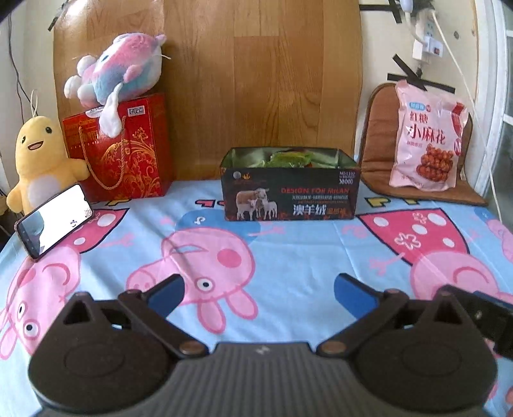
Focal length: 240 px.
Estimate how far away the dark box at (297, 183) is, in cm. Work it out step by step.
True span ≈ 19.6 cm
Edges: (221, 184), (359, 183)
Span in pixels = √((359 − 221)² + (184 − 183)²) = 138 px
Depth = focal length × true span ÷ span in pixels = 240 × 19.6 ÷ 138 = 34.1 cm
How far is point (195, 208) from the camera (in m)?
0.383
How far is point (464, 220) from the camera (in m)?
0.340
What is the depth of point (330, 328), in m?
0.201
